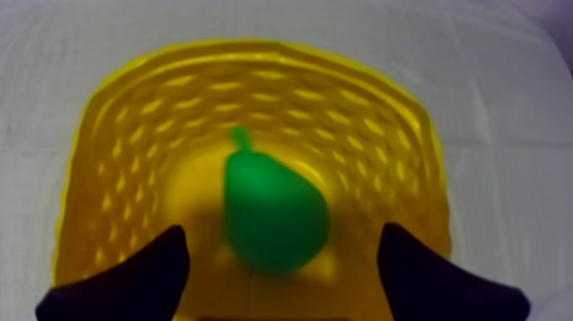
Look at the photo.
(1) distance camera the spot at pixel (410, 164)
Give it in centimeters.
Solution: 18.0 cm
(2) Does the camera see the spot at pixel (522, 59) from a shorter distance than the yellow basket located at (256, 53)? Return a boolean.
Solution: False
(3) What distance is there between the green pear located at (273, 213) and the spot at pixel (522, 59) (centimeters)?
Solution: 37.8 cm
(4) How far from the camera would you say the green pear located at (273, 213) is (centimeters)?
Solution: 22.4 cm
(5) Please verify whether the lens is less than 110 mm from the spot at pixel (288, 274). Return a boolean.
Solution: False
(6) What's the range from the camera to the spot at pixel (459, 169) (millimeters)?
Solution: 272 mm
